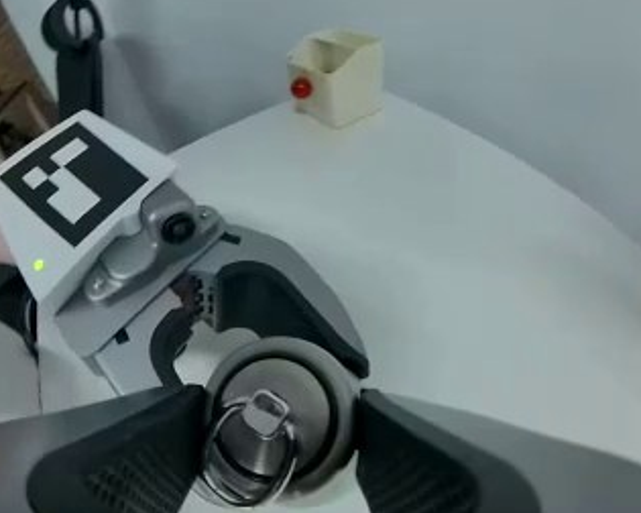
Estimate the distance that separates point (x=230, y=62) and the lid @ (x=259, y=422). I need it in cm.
Best guess: 93.0 cm.
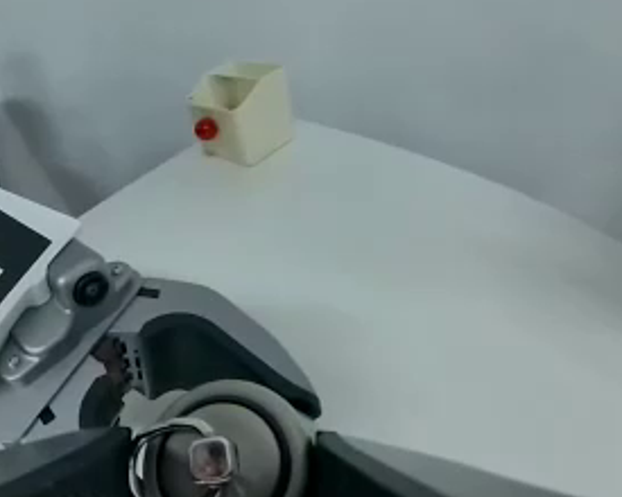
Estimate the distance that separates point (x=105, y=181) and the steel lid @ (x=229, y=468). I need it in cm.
Best guess: 120.5 cm.
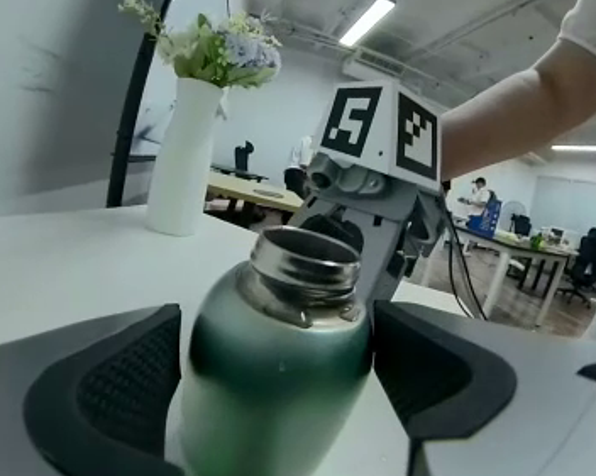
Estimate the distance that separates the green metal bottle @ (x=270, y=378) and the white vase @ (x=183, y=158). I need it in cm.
Best guess: 34.1 cm.
